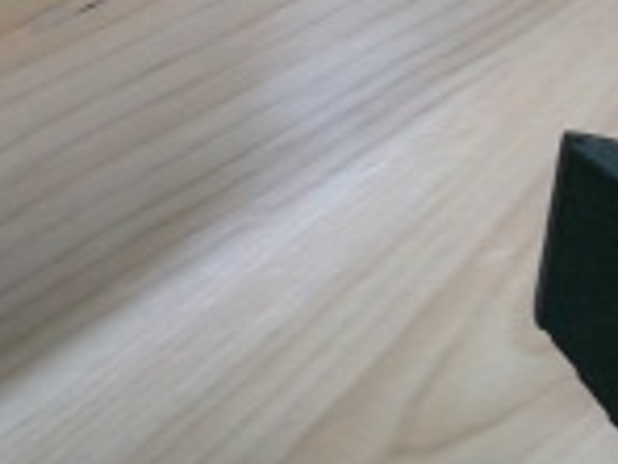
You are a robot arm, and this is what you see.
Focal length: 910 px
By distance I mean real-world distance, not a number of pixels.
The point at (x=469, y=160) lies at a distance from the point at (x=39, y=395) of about 0.096m.
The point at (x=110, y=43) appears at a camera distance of 0.186m.
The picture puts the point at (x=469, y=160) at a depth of 0.191m.
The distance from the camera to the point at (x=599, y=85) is 0.207m.
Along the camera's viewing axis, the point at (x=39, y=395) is 0.151m out.
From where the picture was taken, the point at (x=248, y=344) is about 0.163m away.
